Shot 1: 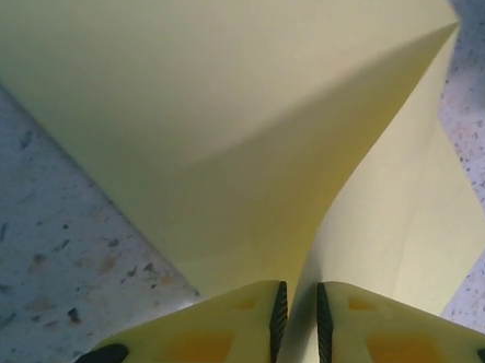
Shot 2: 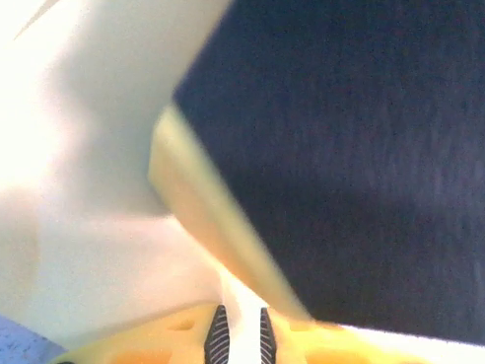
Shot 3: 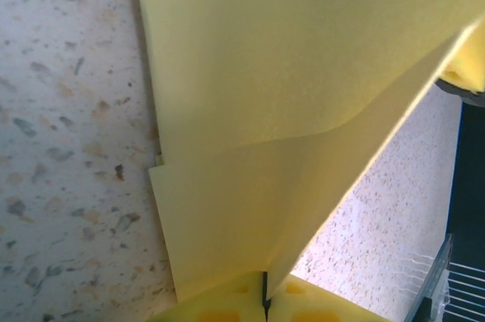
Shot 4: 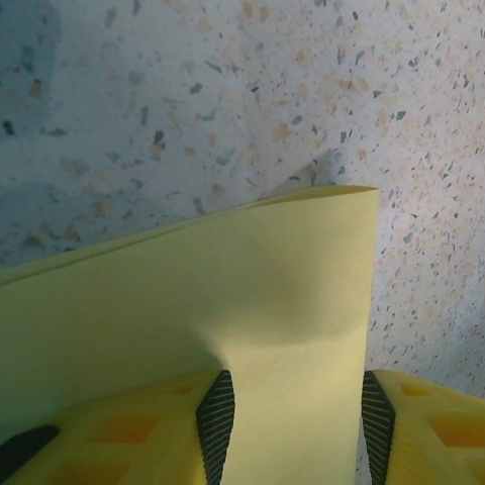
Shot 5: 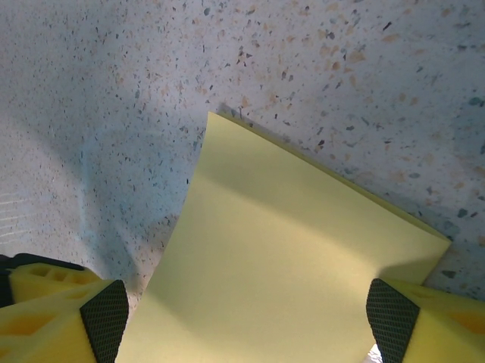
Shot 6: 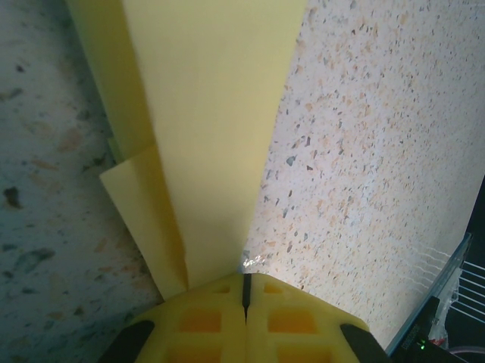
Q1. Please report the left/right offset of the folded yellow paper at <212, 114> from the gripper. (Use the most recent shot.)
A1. 0.3 inches to the left.

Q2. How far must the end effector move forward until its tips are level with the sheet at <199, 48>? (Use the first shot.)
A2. Approximately 1.3 inches.

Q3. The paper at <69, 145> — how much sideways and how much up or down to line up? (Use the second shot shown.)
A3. The offset is 1.3 inches to the left and 1.8 inches up.

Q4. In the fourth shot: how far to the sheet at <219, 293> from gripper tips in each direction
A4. Approximately 0.6 inches to the left, 1.0 inches up and 0.0 inches forward.

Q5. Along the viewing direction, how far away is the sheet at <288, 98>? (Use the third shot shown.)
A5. The sheet at <288, 98> sits about 3.2 inches away.

